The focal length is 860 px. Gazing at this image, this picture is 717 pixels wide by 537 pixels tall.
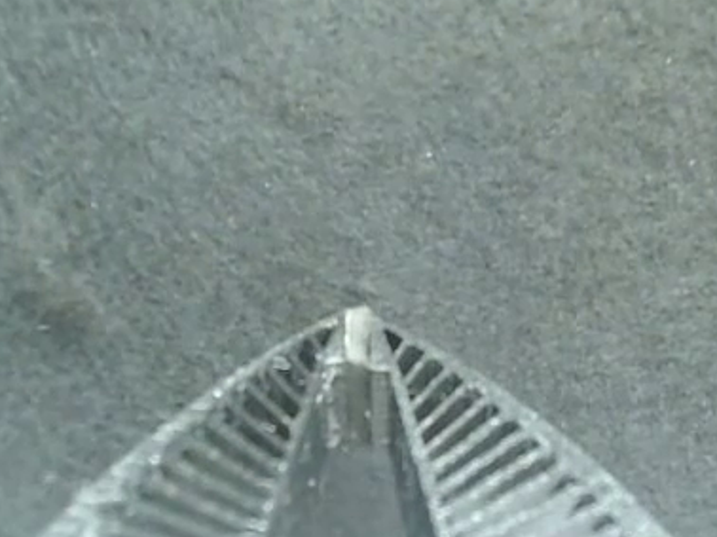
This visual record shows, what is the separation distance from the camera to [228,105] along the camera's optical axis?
0.505 feet

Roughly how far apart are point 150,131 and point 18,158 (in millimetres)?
23

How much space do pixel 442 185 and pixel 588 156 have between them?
0.03 metres

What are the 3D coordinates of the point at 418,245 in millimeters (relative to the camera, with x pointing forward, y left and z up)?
(150, -10, 4)

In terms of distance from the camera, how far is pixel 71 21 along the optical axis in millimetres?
157

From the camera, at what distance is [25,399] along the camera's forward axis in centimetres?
14.9

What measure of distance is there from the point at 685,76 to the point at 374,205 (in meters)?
0.06

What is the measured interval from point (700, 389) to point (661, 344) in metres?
0.01

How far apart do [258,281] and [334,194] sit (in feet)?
0.07

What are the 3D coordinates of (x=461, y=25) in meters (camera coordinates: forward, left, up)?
(0.154, -0.019, 0.044)

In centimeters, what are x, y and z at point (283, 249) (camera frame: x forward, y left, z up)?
(15.1, 1.3, 0.3)

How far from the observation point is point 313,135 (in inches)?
6.01

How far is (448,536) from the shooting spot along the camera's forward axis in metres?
0.09

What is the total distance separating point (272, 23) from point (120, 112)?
0.03m

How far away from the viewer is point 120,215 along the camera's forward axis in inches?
6.00

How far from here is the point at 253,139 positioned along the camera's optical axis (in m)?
0.15

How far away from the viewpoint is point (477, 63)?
153mm

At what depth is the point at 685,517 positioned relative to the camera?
14.3 cm
